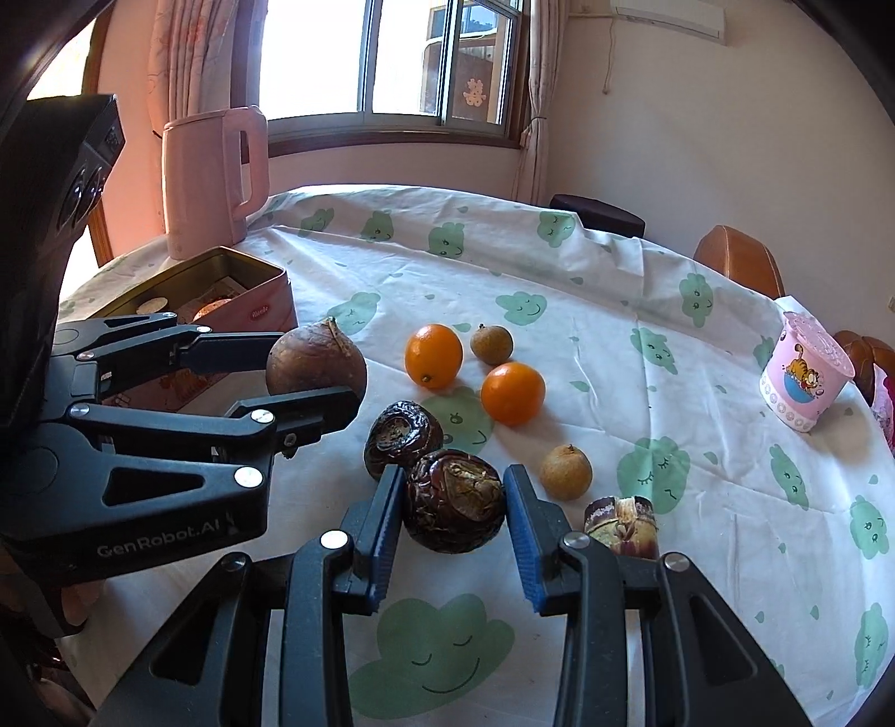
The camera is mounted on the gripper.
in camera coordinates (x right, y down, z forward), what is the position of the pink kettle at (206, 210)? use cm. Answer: (-33.7, -24.1, 33.8)
